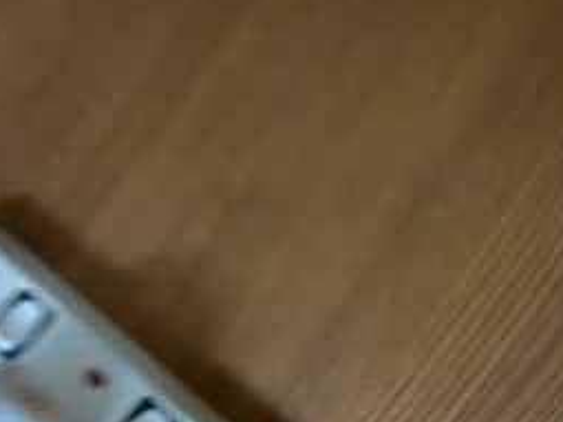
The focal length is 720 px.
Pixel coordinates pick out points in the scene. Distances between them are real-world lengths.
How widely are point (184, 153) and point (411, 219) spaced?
0.081 metres

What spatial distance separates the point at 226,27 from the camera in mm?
252

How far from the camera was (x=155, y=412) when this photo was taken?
0.222 m

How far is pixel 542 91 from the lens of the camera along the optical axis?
212mm

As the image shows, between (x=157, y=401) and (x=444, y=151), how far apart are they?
4.60 inches

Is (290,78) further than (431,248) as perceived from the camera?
Yes

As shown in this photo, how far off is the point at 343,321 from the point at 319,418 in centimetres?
3.2

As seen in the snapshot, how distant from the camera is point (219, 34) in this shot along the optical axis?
253mm

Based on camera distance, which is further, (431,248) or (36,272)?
(36,272)

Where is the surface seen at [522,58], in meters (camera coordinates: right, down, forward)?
(0.074, -0.047, 0.215)

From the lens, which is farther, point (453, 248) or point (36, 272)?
point (36, 272)

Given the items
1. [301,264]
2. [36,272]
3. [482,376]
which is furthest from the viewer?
[36,272]

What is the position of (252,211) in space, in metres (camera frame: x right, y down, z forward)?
(-0.008, 0.000, 0.241)

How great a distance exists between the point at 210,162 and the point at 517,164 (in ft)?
0.331

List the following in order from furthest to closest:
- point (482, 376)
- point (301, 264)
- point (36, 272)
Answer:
point (36, 272)
point (301, 264)
point (482, 376)

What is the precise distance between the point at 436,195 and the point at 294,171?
0.155 ft

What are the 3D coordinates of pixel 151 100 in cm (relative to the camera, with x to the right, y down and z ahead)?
(-4.3, -3.7, 25.9)

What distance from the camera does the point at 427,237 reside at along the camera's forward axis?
219 mm

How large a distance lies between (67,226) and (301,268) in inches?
3.40

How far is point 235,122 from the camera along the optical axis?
9.72 inches

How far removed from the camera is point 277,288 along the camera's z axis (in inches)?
9.24

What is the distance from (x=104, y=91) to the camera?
26.5 cm

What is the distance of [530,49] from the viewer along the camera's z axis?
8.45 inches
